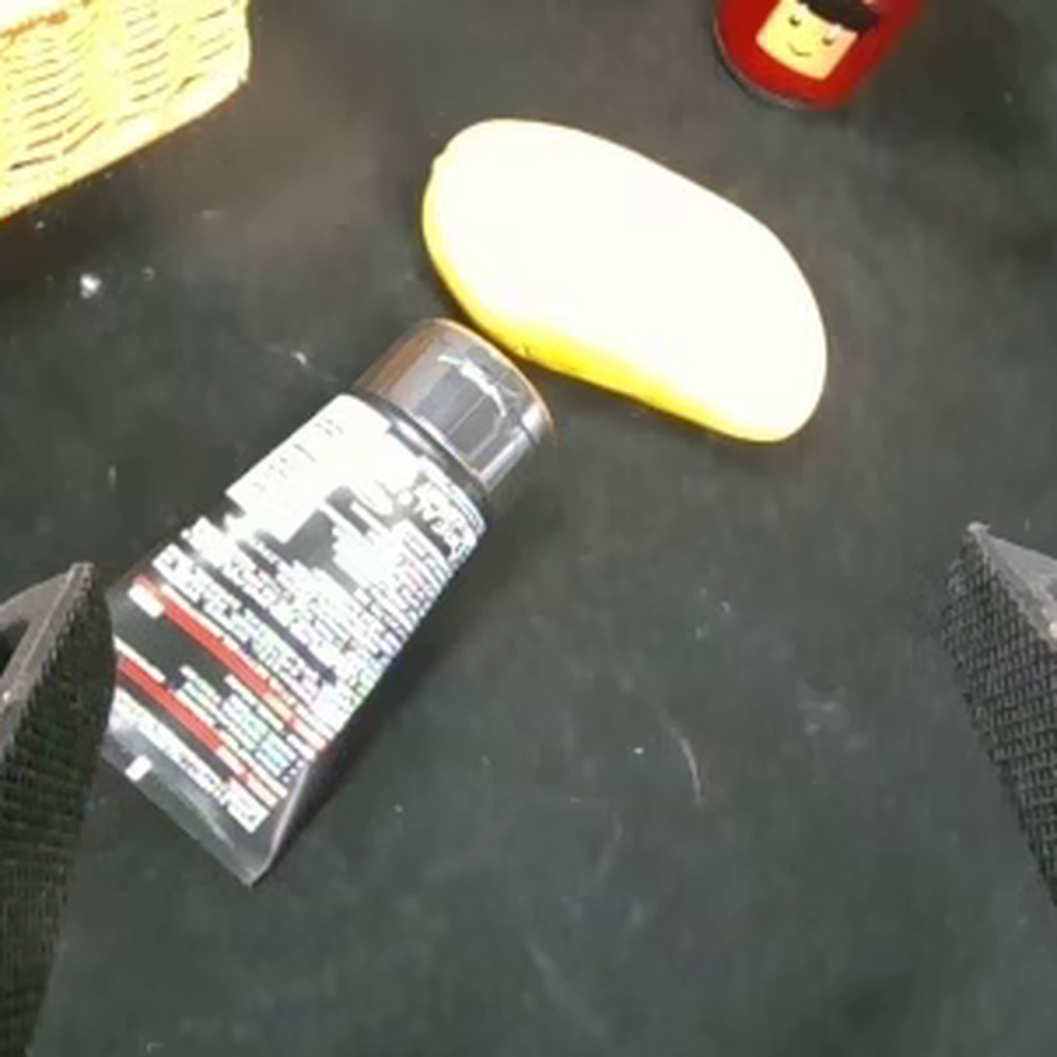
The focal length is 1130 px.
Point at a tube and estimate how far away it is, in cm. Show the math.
Location: (267, 614)
Endpoints: (148, 797), (453, 327)
Size in the image = sqrt((453 - 148)**2 + (797 - 327)**2) = 560 px
True size ~ 13.0 cm
Distance from the camera = focal length * true size / size in the image = 1130 * 13.0 / 560 = 26.2 cm
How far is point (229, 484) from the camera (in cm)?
28.7
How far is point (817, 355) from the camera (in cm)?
31.0
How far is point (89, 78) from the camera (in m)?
0.276
